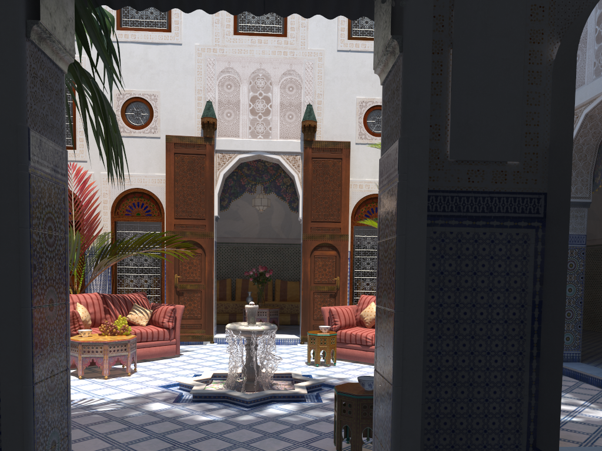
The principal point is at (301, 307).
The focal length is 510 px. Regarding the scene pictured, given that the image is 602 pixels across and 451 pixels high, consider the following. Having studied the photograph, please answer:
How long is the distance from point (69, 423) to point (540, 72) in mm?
2067

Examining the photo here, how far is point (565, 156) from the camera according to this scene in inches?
68.5

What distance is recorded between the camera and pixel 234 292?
8.70m

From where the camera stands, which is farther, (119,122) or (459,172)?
(119,122)

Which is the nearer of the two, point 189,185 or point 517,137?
point 517,137

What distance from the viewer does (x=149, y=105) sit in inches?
245

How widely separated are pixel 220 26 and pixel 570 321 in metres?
5.14

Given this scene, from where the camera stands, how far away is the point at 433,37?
70.6 inches

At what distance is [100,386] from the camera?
403 cm

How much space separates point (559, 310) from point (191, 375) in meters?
3.34

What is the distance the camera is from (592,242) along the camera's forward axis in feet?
26.1

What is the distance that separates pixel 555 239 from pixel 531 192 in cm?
20

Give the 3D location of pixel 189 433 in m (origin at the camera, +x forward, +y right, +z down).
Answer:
(2.84, -0.62, 0.70)

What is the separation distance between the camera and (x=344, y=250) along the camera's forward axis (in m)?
6.38

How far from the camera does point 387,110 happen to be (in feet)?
5.61

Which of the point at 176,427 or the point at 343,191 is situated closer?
the point at 176,427

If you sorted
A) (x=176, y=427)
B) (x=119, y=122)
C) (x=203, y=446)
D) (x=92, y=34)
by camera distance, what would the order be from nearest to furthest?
(x=92, y=34) < (x=203, y=446) < (x=176, y=427) < (x=119, y=122)

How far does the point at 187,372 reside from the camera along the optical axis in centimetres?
463

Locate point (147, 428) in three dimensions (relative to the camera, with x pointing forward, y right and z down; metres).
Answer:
(2.93, -0.87, 0.69)

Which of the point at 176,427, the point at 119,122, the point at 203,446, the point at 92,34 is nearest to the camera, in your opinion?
the point at 92,34

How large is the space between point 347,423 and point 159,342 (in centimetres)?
326

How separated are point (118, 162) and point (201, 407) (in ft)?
5.63

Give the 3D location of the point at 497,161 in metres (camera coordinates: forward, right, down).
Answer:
(1.83, 0.70, -0.52)
